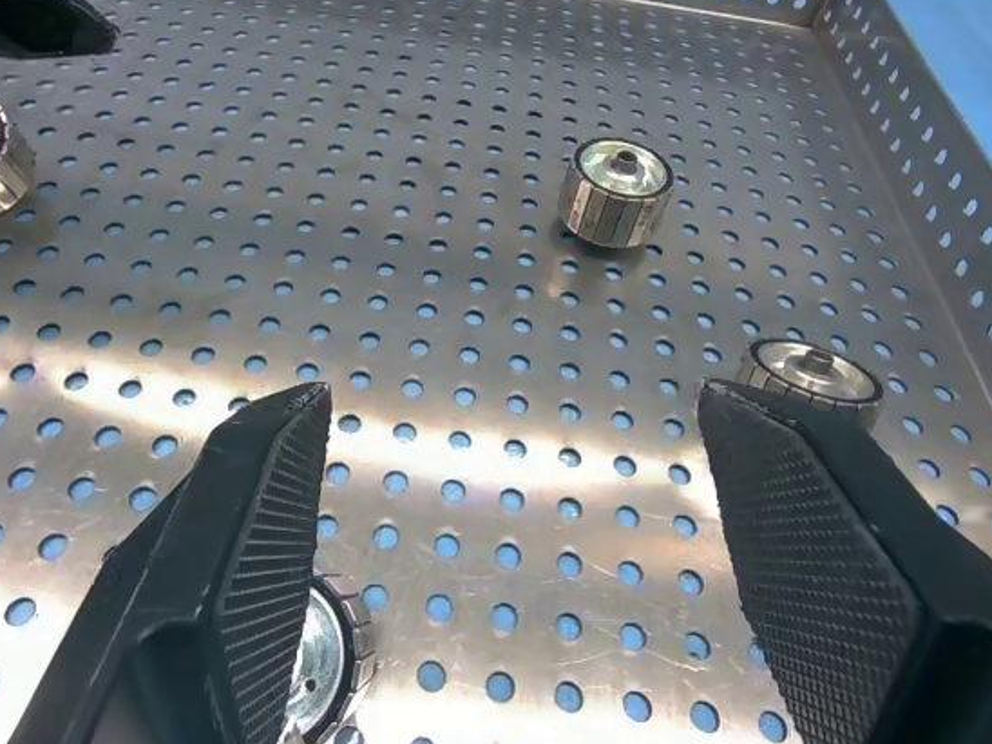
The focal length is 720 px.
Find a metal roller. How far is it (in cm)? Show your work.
Position in the image: (616, 187)
Edges: (597, 245), (631, 143)
Size in pixels = sqrt((631 - 597)**2 + (245 - 143)**2) = 108 px
Real size ~ 4.1 cm
Distance from the camera = focal length * real size / size in pixels = 720 * 4.1 / 108 = 27.3 cm
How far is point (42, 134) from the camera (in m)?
0.28
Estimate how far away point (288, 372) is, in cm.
21.5
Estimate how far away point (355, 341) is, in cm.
22.7
